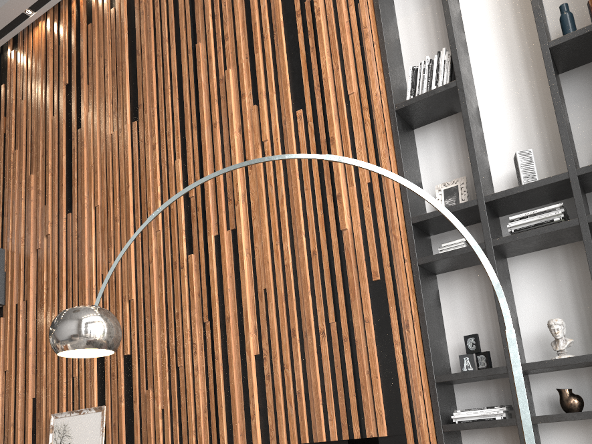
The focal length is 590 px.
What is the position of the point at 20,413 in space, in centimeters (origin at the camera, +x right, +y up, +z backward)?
(-262, -181, -531)

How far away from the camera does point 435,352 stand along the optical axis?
359 cm

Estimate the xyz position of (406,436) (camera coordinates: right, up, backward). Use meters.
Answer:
(0.65, -1.26, -3.32)

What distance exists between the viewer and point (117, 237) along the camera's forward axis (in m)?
5.12

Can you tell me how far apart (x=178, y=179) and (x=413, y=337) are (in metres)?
2.41

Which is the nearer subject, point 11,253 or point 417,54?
point 417,54

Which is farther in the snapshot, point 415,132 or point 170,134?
point 170,134

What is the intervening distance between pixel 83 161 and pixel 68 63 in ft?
4.12

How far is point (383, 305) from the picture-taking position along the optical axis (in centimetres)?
361

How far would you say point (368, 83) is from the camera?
162 inches

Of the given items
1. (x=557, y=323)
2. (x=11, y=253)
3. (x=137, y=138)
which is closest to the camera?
(x=557, y=323)

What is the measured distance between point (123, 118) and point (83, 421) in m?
2.74

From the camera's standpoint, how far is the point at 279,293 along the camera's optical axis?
4.03 metres

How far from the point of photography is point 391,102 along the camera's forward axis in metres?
4.15

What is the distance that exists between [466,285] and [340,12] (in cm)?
210

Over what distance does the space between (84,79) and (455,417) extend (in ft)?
15.5

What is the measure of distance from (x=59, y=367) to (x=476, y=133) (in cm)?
400

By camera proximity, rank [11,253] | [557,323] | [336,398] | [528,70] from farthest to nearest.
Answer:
[11,253] → [528,70] → [336,398] → [557,323]

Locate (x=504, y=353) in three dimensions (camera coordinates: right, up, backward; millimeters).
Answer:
(1186, -745, -3286)

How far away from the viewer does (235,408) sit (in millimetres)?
3964

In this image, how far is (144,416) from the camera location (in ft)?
14.6

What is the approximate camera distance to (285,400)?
12.5 ft
